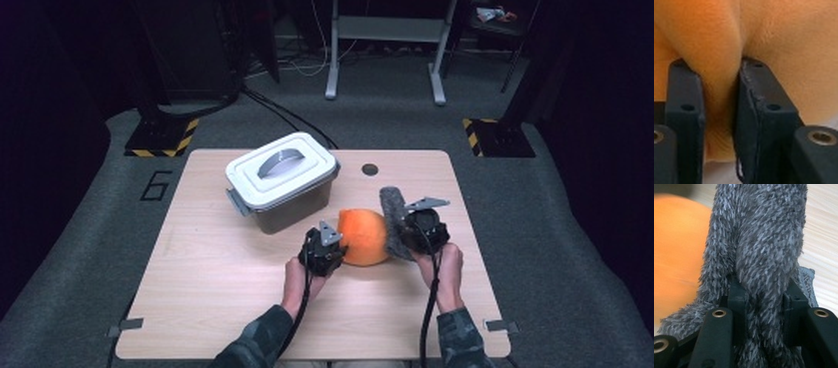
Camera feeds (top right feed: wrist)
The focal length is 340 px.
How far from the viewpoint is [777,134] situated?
0.258 ft

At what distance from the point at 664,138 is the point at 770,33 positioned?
51mm

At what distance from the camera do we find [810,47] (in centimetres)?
11.7

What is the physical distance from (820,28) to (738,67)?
4.6cm

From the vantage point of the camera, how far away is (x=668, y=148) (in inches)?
2.61

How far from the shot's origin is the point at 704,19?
0.276 ft

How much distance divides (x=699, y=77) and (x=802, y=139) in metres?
0.033

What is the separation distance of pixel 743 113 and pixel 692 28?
2.6cm

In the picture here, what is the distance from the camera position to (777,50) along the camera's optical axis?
0.360ft

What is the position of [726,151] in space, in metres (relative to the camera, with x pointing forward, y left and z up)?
(0.107, 0.006, -0.018)

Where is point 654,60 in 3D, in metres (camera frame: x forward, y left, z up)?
(0.101, 0.028, 0.010)

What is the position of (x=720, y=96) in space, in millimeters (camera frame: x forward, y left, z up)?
(96, 8, -1)

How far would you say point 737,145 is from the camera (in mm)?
95

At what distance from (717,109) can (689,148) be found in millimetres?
24

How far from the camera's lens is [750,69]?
96mm

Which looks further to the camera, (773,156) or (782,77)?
(782,77)

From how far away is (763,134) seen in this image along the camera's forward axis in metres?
0.078

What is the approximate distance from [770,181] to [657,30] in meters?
0.050

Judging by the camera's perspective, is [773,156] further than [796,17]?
No

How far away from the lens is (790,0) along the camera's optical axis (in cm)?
11.9
